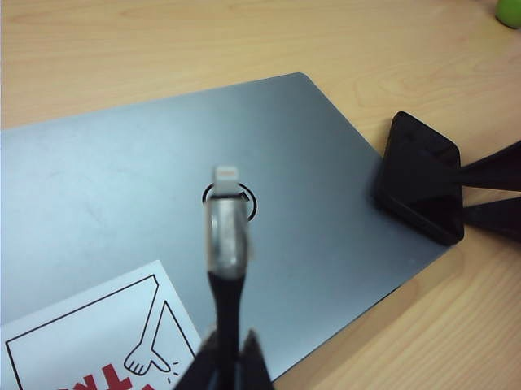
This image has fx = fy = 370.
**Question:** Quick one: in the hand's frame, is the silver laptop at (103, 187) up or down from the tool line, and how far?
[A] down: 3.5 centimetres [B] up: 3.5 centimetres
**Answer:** A

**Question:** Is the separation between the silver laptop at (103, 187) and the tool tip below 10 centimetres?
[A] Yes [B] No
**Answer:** B

